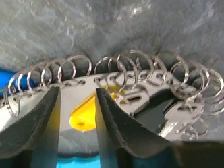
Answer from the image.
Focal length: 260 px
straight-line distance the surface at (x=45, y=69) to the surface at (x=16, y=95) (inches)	1
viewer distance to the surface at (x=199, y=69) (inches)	7
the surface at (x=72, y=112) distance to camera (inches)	7
